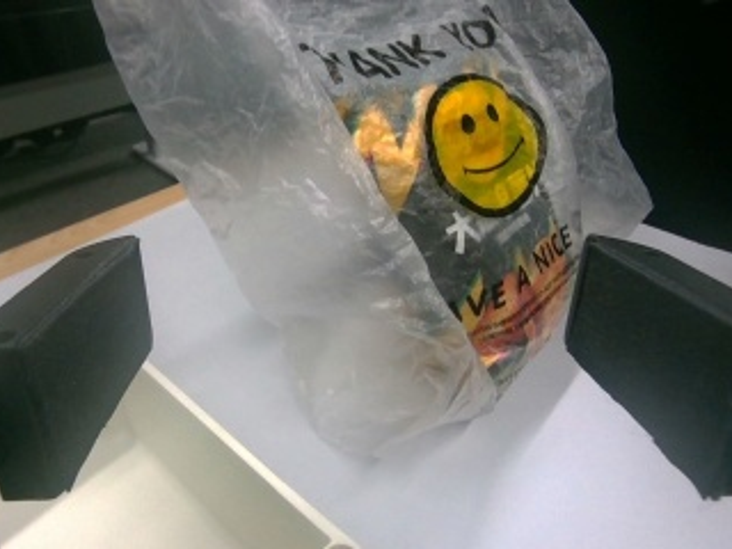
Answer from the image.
**Question:** In this photo, does the point at [341, 287] lie less than 57 cm from the point the shot was taken from?
**Answer:** Yes

**Question:** What's the difference between how far the point at [207, 316] is and how far the point at [60, 309] is from the camera, in cm? Tell me briefly.
**Answer:** Estimated 30.9 cm.

**Question:** Tell me the distance from the viewpoint to the point at [26, 145]. Answer in cm. Tell me briefly.
**Answer:** Depth: 185.2 cm.

